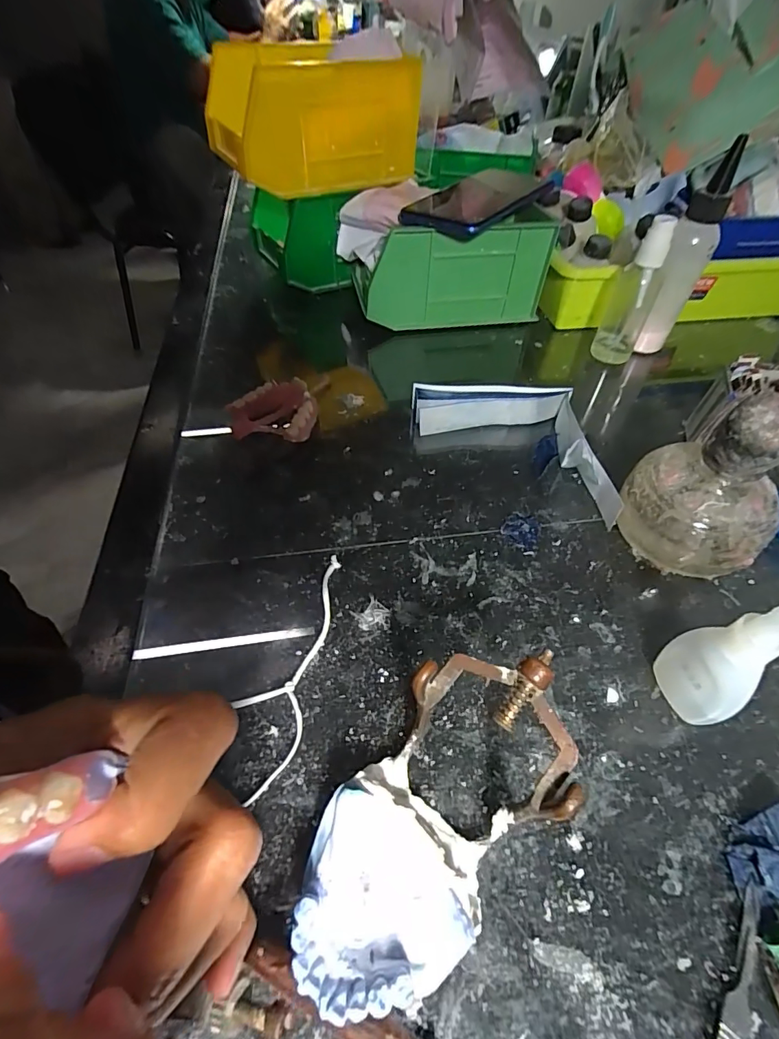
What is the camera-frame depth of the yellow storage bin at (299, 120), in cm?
41.7
